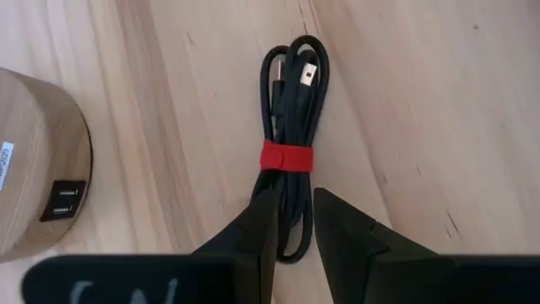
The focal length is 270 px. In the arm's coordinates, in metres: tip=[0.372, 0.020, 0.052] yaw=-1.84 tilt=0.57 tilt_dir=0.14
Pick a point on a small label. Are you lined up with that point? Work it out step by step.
Small label: at (6, 151)
Where the gripper would land: (310, 201)
Gap right in the image ≈ -0.192 m
Gap up in the image ≈ 0.032 m
Image right, in the arm's axes = (cos(yaw), sin(yaw)) = (cos(-1.84), sin(-1.84)) = (-0.266, -0.964)
Image up, in the arm's axes = (-sin(yaw), cos(yaw)) = (0.964, -0.266)
Move = gap right × image right + gap up × image up = -0.192 × (-0.266, -0.964) + 0.032 × (0.964, -0.266) = (0.082, 0.177) m
New position = tip + move = (0.372, 0.020) + (0.082, 0.177) = (0.454, 0.197) m
Length of the move = √(0.082² + 0.177²) = 0.195 m
Lined up (within 0.02 m)? 0.195 ≥ 0.02, so no
